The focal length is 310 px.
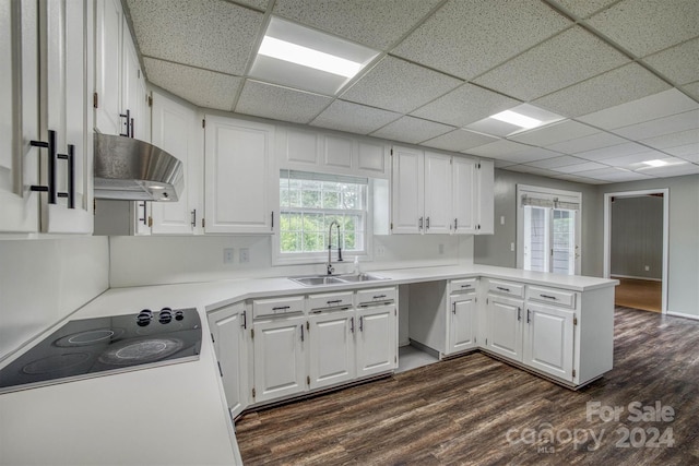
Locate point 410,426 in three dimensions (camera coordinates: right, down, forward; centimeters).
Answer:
(42, 133, 215)

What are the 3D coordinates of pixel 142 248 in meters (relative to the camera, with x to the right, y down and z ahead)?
(-1.60, 0.12, 2.42)

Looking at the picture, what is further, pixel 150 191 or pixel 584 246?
pixel 584 246

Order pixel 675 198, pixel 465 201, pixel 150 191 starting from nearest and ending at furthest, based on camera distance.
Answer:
pixel 150 191 → pixel 465 201 → pixel 675 198

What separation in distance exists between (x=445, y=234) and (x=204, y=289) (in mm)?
2601

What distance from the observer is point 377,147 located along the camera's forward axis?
317 cm

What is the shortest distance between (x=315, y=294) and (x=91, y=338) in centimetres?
141

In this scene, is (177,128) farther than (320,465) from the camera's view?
Yes

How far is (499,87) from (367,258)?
1970 millimetres

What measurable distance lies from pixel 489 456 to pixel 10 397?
7.23ft

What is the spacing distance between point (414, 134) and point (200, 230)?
2.14 metres

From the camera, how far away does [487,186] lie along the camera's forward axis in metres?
3.94

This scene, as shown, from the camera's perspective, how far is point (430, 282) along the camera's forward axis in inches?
132

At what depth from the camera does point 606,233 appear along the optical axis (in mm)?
5988

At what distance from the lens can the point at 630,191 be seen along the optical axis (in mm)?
5648

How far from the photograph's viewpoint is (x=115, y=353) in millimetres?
1113

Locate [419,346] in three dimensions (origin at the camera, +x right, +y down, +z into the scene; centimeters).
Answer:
(79, 128, 352)

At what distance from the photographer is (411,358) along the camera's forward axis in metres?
3.28

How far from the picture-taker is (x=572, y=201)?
5.70 m

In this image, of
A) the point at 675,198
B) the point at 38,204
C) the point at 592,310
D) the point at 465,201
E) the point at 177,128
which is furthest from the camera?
the point at 675,198

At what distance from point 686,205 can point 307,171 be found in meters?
6.04

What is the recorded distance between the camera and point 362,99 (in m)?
2.32

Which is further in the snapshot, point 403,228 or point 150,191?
point 403,228
